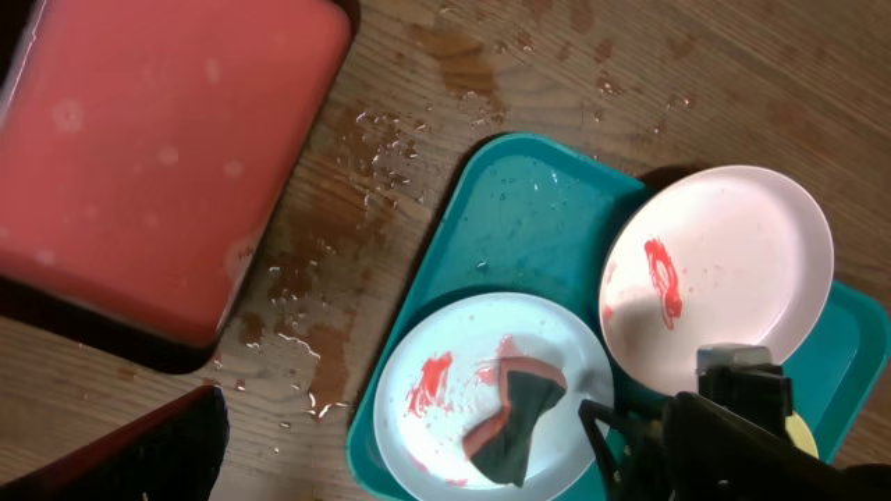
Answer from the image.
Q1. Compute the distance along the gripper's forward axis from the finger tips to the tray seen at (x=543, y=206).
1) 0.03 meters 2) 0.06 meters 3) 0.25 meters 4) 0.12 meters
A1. 3

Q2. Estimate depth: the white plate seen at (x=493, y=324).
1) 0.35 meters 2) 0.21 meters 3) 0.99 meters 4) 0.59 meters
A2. 1

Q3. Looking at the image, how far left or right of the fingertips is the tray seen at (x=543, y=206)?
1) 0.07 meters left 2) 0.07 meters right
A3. 2

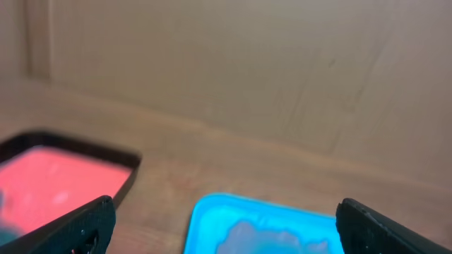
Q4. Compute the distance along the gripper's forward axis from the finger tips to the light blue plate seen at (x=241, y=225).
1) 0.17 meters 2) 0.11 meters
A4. 1

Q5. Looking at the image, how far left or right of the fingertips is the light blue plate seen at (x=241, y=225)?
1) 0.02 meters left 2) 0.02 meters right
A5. 2

